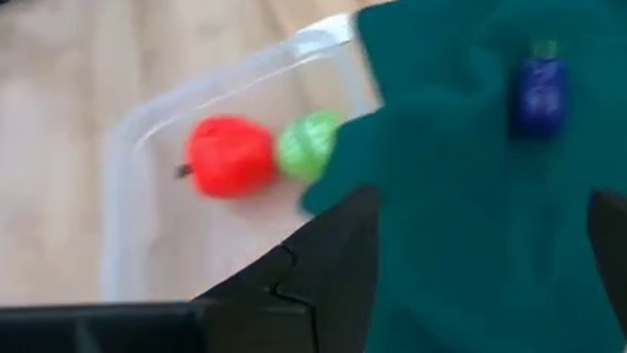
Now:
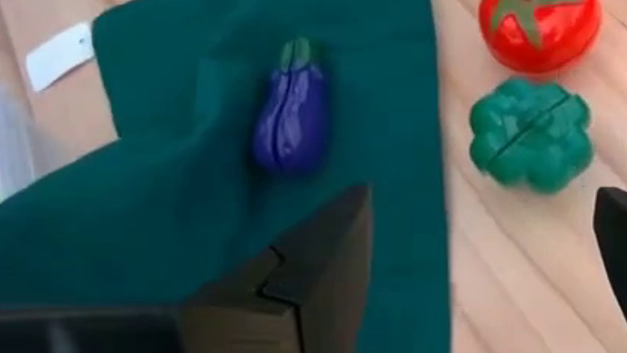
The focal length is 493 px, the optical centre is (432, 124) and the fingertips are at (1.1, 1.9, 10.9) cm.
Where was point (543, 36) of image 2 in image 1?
out of view
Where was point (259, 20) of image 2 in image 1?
[512, 24]
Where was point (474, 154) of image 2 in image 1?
out of view
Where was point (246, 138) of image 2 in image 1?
[509, 104]
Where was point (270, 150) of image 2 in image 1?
[535, 111]
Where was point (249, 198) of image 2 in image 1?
[508, 147]
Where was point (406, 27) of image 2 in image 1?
[623, 44]
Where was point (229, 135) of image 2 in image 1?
[500, 99]
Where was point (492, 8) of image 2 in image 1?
out of view
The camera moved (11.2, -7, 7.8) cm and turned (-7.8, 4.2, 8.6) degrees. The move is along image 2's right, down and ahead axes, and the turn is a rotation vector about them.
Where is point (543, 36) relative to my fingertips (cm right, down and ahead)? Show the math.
Match in image 1: out of view, so can't triangulate
Estimated depth ~ 21.1 cm
Right of the camera = (x - centre x) * depth / focal length = (543 - 432) * 21.1 / 493 = 4.8 cm
Down from the camera = (y - centre y) * depth / focal length = (36 - 124) * 21.1 / 493 = -3.8 cm
Offset = (right, down, depth) - fingertips = (4.8, -3.8, 21.1) - (1.1, 1.9, 10.9) = (3.7, -5.7, 10.2) cm
If I closed now, would that point be between the fingertips? no
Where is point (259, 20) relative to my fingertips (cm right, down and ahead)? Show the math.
Match in image 1: (512, 24)
Lens distortion: small
With the camera's turn undone = (512, 24) rotated by (7.8, -4.2, -8.6) degrees = (456, -56)
Shift in x = 456 - 259 = 197 px
Pixels from centre = 456 - 432 = 24 px
Depth = (focal length * move right - pixels from centre * move ahead) / shift = (493 * 11.2 - 24 * 7.8) / 197 = (5521.6 - 187.2) / 197 = 5334.4 / 197 = 27.1 cm
Right of the camera = (x - centre x) * depth / focal length = (259 - 432) * 27.1 / 493 = -9.5 cm
Down from the camera = (y - centre y) * depth / focal length = (20 - 124) * 27.1 / 493 = -5.7 cm
Offset = (right, down, depth) - fingertips = (-9.5, -5.7, 27.1) - (1.1, 1.9, 10.9) = (-10.6, -7.6, 16.2) cm
If I closed now, would that point be between the fingertips? no
